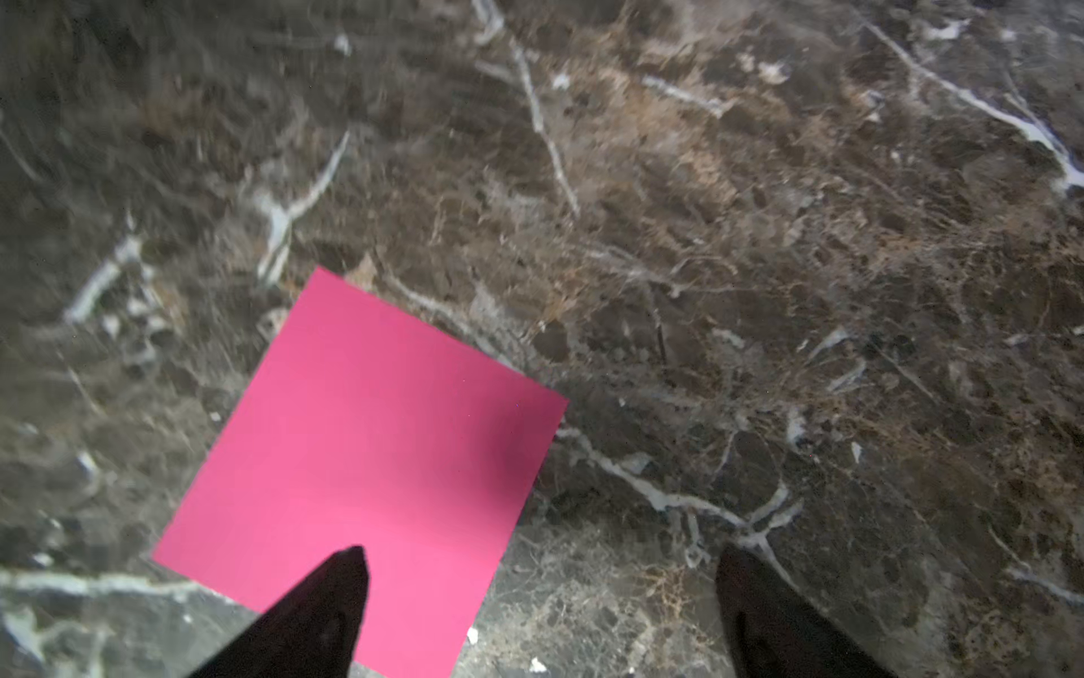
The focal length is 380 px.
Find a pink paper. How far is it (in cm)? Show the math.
Pixel: (381, 446)
Endpoints: (234, 412), (501, 554)
Apparent size = sqrt((501 - 234)**2 + (554 - 412)**2) = 302 px
Real size ~ 12.0 cm
Depth = focal length * real size / apparent size = 380 * 12.0 / 302 = 15.1 cm
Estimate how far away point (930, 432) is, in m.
0.181
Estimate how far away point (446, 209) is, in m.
0.170
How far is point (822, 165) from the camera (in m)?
0.193
